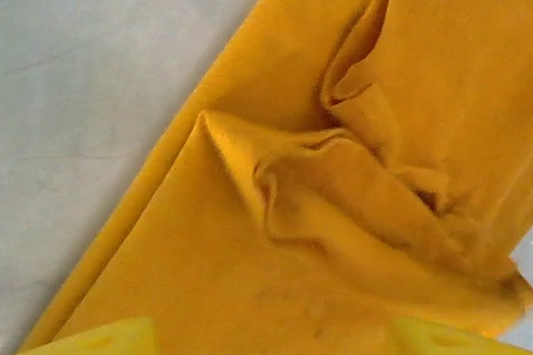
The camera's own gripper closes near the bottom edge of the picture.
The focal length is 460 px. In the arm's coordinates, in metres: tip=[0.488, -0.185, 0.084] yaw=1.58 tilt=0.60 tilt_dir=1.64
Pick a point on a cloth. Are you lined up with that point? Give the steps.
Cloth: at (443, 52)
Spot straight below the gripper: (162, 225)
Gap right in the image ≈ 0.107 m
Gap up in the image ≈ 0.041 m
Image right, in the arm's axes = (cos(yaw), sin(yaw)) = (cos(1.58), sin(1.58)) = (-0.009, 1.000)
Image up, in the arm's axes = (-sin(yaw), cos(yaw)) = (-1.000, -0.009)
Move = gap right × image right + gap up × image up = 0.107 × (-0.009, 1.000) + 0.041 × (-1.000, -0.009) = (-0.042, 0.107) m
Target = tip + move = (0.488, -0.185) + (-0.042, 0.107) = (0.446, -0.078) m
Distance to move = √((-0.042)² + 0.107²) = 0.115 m
Lined up (within 0.02 m)? 0.115 ≥ 0.02, so no
